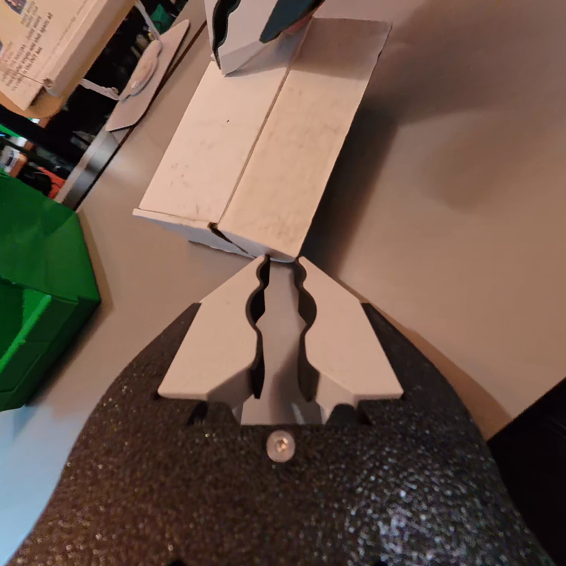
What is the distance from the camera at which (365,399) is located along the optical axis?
0.06 metres

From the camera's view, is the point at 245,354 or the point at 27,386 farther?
the point at 27,386

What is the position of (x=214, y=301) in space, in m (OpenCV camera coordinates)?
(-0.028, 0.008, 0.097)

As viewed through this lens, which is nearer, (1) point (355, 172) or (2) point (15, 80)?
(1) point (355, 172)

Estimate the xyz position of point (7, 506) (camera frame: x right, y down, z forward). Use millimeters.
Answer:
(-302, 245, 260)

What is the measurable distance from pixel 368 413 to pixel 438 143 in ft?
0.52

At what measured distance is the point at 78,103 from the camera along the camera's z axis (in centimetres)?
128.3

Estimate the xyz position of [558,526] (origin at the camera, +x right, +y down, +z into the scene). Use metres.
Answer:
(0.094, 0.083, 0.081)

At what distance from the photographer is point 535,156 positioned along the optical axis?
115 millimetres

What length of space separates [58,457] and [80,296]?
164 mm

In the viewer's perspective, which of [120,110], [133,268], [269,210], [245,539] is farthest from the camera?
[120,110]

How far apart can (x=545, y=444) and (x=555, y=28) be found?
205 millimetres

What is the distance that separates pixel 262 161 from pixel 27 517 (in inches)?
15.75

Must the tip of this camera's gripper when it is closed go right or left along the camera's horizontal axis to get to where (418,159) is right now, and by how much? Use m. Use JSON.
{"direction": "right", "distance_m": 0.082}

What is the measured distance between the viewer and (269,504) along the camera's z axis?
0.04 metres

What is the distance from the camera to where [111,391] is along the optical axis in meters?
0.06

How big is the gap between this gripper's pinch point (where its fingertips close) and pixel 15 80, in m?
0.50

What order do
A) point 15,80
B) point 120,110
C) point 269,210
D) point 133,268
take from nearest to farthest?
point 269,210, point 133,268, point 15,80, point 120,110

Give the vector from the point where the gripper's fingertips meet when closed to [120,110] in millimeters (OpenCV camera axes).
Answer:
(-327, -332, 325)

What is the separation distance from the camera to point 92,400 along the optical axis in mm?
240

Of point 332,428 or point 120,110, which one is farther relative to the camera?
point 120,110

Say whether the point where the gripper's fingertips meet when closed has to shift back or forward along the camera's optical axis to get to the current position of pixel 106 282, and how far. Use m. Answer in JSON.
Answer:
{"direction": "forward", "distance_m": 0.148}

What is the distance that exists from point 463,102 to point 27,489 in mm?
510

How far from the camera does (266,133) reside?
0.470 ft

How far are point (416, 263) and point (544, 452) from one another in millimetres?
87

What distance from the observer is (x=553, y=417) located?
8.9 cm

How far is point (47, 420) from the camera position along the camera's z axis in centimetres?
27.1
